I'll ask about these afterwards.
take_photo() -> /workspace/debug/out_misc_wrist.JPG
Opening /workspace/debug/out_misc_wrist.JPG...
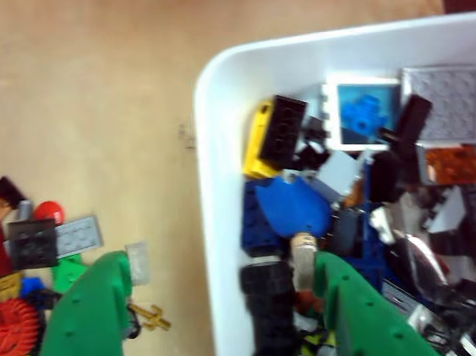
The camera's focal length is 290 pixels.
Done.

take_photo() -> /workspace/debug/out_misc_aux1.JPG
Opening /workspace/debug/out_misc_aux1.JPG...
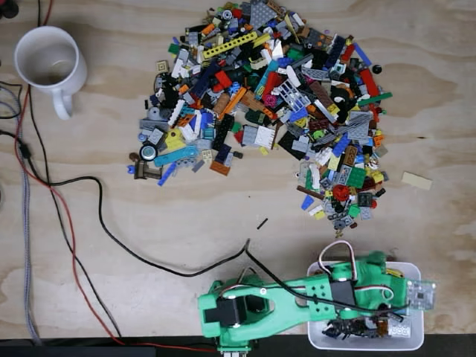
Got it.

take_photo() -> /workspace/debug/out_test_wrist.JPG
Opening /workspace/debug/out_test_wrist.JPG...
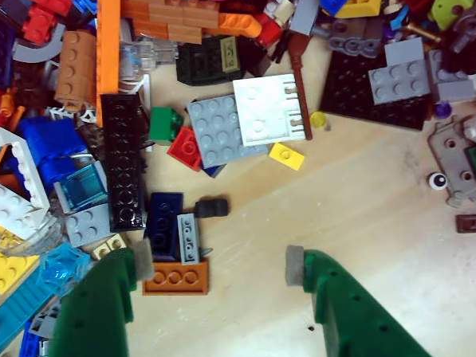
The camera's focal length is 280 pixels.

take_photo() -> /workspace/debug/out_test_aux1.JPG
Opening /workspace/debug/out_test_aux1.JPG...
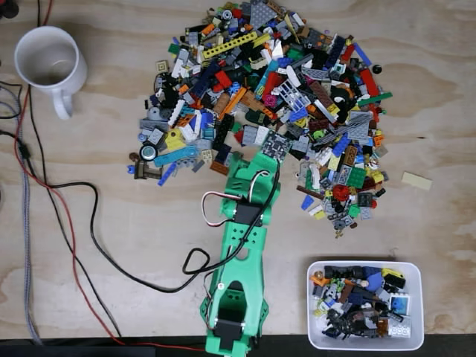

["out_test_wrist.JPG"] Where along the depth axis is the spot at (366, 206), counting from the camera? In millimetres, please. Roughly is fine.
175 mm from the camera.

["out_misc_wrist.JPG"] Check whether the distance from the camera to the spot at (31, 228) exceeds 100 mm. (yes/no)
yes

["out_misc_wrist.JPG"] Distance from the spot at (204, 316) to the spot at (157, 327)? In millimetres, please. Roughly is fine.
Looks like 42 mm.

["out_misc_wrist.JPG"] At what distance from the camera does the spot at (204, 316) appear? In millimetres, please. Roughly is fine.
246 mm or so.

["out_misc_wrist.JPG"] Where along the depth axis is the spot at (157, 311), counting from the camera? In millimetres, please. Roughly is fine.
The spot at (157, 311) sits about 249 mm away.

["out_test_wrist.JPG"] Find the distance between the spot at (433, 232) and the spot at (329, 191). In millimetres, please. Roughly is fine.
approx 67 mm

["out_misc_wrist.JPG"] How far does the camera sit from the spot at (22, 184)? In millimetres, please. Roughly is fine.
Depth: 272 mm.

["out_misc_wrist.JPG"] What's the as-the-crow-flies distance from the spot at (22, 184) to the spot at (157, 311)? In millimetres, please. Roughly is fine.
It's about 170 mm.

